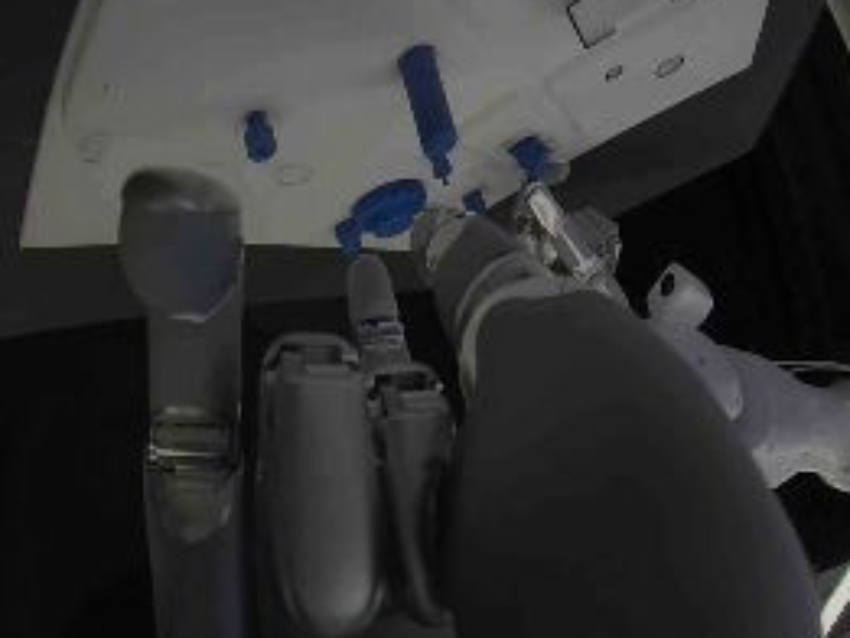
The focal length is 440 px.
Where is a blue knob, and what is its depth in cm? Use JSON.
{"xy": [389, 213], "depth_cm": 32.4}
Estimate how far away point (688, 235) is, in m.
1.279
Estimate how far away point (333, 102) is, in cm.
18.1
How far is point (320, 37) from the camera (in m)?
0.141
